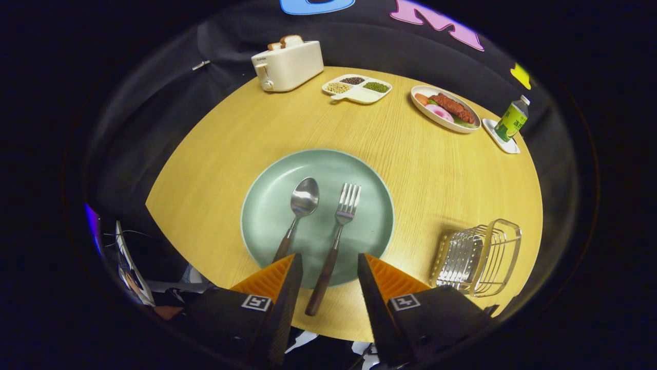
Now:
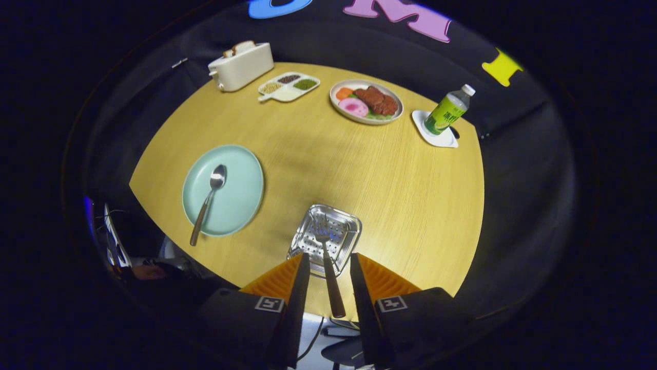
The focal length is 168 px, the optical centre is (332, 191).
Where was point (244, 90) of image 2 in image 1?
[299, 91]
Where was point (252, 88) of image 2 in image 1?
[309, 88]
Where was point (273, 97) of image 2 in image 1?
[348, 98]
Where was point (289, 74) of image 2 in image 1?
[349, 76]
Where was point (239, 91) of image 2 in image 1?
[293, 91]
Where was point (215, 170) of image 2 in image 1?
[301, 186]
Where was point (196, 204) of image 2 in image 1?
[265, 236]
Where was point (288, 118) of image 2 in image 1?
[379, 122]
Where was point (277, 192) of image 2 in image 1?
[402, 213]
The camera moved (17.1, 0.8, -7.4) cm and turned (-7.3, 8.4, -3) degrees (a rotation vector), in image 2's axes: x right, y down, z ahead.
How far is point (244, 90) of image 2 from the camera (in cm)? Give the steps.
In image 1: (299, 91)
Lens distortion: too large to triangulate
Estimated depth: about 41.4 cm
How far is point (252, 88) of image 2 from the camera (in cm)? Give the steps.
In image 1: (309, 88)
Lens distortion: too large to triangulate
Estimated depth: about 41.9 cm
